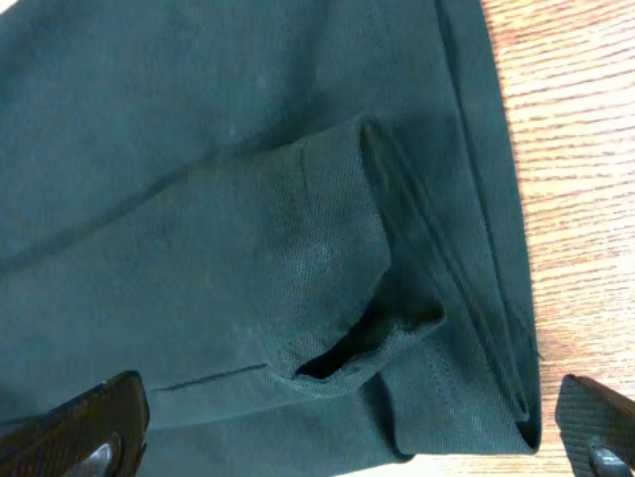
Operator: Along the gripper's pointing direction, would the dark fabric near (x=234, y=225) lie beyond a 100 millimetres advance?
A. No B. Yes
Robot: A. No
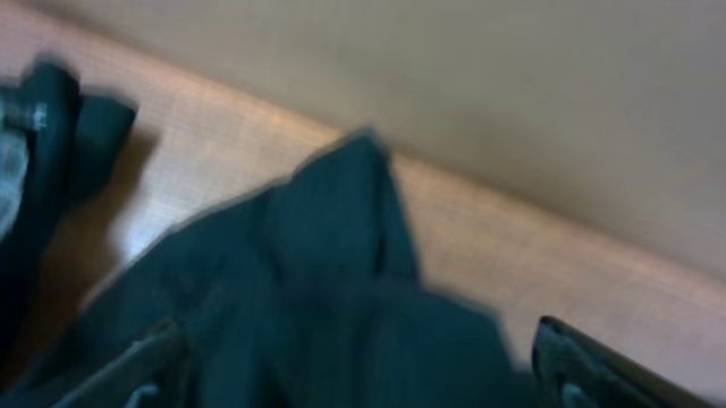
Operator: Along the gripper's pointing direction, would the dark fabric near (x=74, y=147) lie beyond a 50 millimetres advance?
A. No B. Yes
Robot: B. Yes
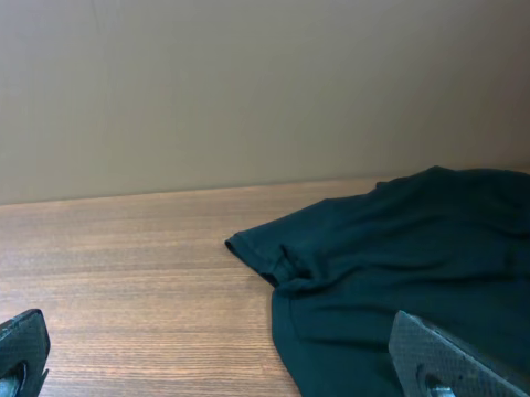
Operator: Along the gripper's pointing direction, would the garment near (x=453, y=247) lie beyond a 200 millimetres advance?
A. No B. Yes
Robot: B. Yes
